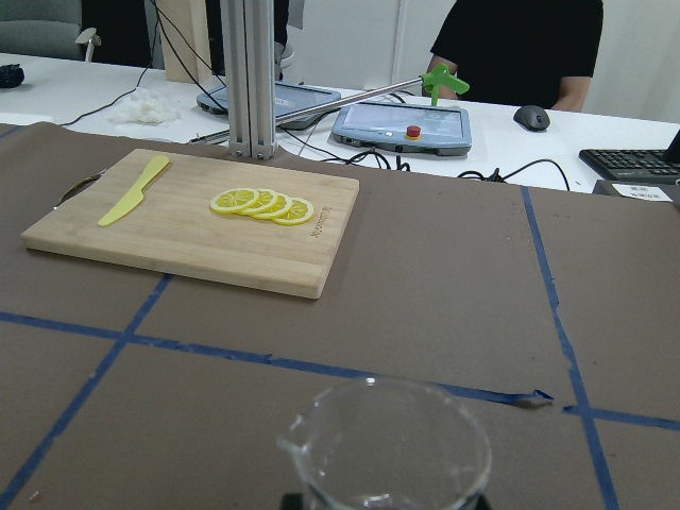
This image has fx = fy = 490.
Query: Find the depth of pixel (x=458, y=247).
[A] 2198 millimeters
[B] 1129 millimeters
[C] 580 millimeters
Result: C
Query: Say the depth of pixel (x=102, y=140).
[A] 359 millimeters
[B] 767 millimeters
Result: B
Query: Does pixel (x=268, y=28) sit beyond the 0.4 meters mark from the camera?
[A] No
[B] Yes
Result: B
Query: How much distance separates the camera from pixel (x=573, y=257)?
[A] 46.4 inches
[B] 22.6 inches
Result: B
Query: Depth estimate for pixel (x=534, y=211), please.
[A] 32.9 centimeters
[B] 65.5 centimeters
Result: B
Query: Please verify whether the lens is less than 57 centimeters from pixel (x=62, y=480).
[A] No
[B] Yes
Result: B
